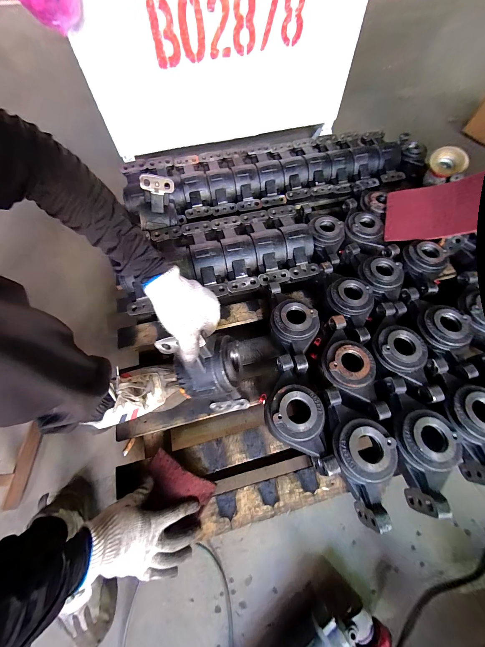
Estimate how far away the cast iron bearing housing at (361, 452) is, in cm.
43.4
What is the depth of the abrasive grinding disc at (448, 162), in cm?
65.0
